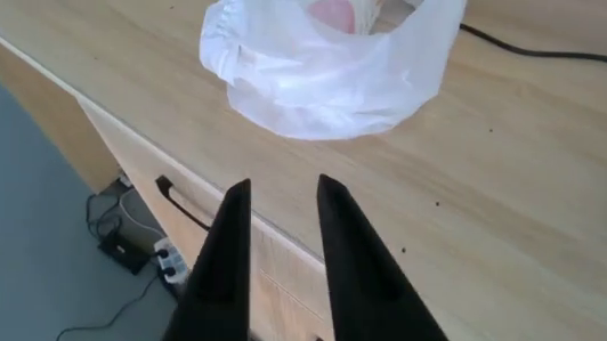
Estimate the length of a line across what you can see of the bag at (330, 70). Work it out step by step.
True size ~ 20.4 cm
Edge pixels: (210, 70), (443, 70)
Apparent size = 443 - 210 = 233 px
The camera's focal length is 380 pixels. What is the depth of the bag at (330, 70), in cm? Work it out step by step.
Distance from the camera = focal length * true size / apparent size = 380 * 20.4 / 233 = 33.3 cm
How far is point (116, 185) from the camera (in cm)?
152.8
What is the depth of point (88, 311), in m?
1.251
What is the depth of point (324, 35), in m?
0.276
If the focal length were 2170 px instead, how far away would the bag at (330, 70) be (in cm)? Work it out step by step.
Distance from the camera = focal length * true size / apparent size = 2170 * 20.4 / 233 = 190.0 cm
